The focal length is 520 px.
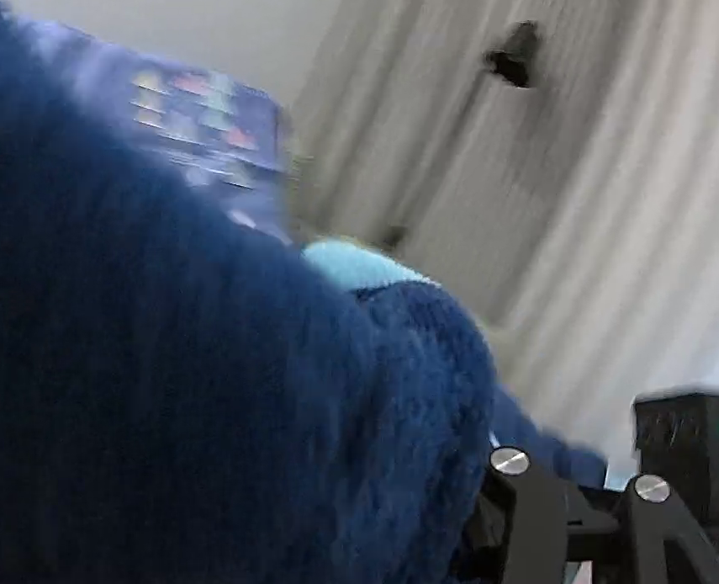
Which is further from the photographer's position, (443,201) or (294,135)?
(294,135)

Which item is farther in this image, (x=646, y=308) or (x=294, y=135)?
(x=294, y=135)

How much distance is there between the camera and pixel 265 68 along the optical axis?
52.52 inches

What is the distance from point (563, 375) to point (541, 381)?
0.177ft

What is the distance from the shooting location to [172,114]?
0.99 m

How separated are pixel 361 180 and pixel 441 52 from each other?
39.2 cm

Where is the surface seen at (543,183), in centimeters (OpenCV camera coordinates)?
(41.2, -22.3, 107.6)

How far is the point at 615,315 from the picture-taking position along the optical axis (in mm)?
1028

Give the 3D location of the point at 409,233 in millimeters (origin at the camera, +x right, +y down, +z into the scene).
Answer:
(122, -140, 1258)

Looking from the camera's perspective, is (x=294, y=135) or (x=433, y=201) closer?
(x=433, y=201)

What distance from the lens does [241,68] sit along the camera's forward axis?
1.27 m

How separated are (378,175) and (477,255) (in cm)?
34.0

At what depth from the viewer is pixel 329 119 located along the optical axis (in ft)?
4.54

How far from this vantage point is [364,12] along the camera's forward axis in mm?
1305

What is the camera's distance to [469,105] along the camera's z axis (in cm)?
115.5

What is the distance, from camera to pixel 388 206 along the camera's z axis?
1313 mm

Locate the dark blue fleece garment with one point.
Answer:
[25,324]

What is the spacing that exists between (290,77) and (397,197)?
0.49m
